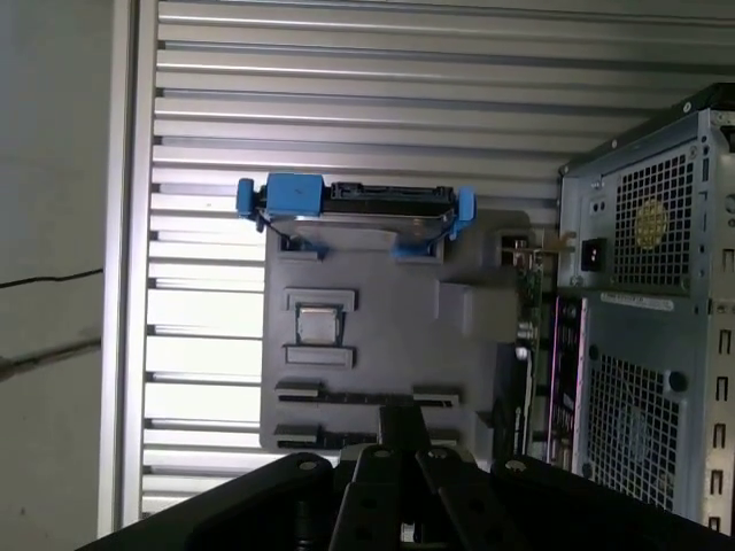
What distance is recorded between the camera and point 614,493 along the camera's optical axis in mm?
94

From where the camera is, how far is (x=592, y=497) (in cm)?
9.1

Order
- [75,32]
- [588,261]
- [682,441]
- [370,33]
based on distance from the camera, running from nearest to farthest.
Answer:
[682,441] → [588,261] → [370,33] → [75,32]

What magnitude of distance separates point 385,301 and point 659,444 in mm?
206

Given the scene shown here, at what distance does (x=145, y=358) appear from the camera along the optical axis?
1.244ft

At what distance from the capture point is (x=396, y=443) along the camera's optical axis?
0.415 ft

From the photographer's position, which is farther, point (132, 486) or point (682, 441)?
point (132, 486)

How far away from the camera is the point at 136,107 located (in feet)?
1.233

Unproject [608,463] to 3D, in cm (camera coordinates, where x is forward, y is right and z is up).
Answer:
(28.7, 15.3, -11.7)

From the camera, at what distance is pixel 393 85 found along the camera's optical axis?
376 millimetres

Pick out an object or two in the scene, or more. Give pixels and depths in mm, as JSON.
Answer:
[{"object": "ram", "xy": [368, 397], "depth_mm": 369}]

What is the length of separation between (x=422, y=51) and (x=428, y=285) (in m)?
0.195

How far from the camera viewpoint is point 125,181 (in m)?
0.375

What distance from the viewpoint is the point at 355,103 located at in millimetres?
376

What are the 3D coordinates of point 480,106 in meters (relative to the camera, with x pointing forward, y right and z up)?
(0.377, 0.094, 0.146)

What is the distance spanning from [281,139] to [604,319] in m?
0.280

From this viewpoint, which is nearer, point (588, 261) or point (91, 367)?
point (588, 261)

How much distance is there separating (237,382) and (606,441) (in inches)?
10.94
